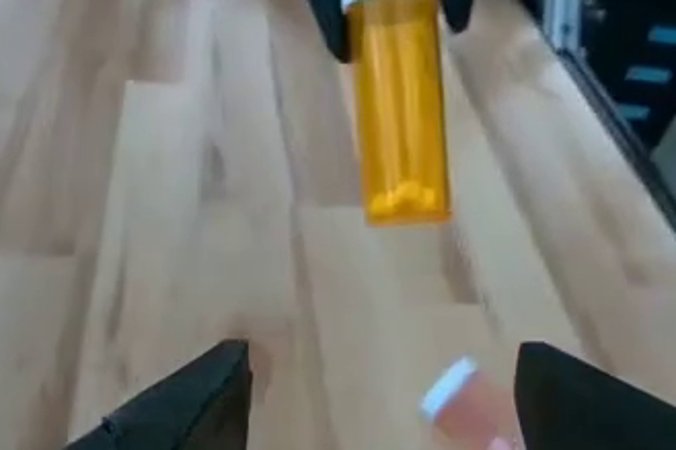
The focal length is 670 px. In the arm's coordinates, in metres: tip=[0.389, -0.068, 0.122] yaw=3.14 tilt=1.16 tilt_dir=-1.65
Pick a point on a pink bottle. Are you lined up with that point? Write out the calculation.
Pink bottle: at (473, 422)
Going straight down, the gripper lands: below the picture
Error right in the picture: about 0.070 m
Error up in the picture: about 0.083 m
Picture right, in the arm's axes = (cos(yaw), sin(yaw)) = (cos(3.14), sin(3.14)) = (-1.000, 0.002)
Picture up, in the arm's axes = (-sin(yaw), cos(yaw)) = (-0.002, -1.000)
Move = error right * picture right + error up * picture up = 0.070 * (-1.000, 0.002) + 0.083 * (-0.002, -1.000) = (-0.070, -0.083) m
Goal = tip + move = (0.389, -0.068) + (-0.070, -0.083) = (0.319, -0.151) m
Length of the move = sqrt((-0.070)^2 + (-0.083)^2) = 0.109 m
Lined up (within 0.02 m)? 0.109 >= 0.02, so no
